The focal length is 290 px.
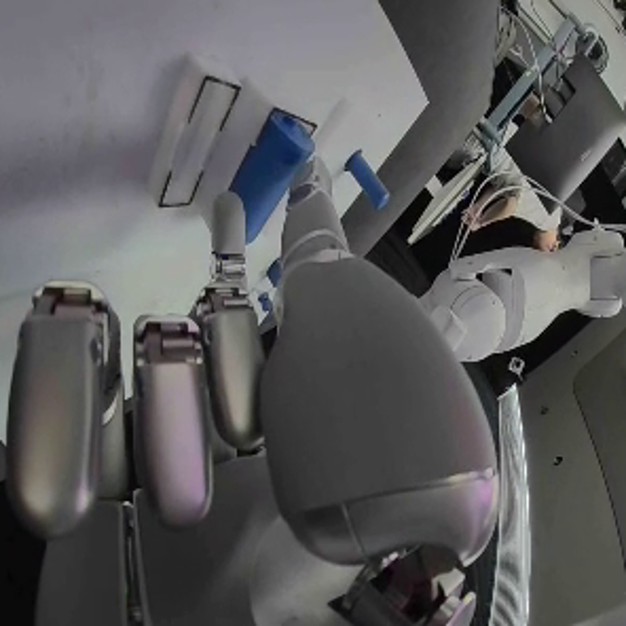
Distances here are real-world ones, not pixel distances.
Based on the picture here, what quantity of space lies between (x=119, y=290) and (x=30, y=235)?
0.07 meters

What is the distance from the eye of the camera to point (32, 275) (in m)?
0.09

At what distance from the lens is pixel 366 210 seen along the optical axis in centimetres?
43.8

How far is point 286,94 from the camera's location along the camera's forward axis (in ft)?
0.45

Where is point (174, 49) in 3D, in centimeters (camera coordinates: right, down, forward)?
(-4.9, -7.7, 7.8)

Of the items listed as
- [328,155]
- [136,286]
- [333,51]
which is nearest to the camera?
[333,51]

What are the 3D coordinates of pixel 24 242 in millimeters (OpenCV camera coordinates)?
(-121, -22, 79)

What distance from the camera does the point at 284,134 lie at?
12.0cm

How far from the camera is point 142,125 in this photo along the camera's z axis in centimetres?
9.2

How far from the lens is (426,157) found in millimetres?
461

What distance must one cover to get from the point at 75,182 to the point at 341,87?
161 mm

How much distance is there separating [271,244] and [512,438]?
292.4cm

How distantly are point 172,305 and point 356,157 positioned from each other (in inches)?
7.32

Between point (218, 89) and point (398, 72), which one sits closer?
point (218, 89)

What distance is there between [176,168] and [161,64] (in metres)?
0.04

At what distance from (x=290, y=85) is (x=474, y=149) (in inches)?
64.05

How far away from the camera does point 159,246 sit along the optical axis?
0.507ft

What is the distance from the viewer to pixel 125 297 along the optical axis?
0.533ft

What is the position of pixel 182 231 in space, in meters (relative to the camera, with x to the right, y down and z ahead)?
(-0.080, -0.040, 0.162)

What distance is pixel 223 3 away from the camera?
77 mm

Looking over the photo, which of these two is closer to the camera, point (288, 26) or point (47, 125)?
point (47, 125)

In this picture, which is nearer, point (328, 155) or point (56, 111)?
point (56, 111)

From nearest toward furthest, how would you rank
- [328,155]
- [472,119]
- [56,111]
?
1. [56,111]
2. [328,155]
3. [472,119]
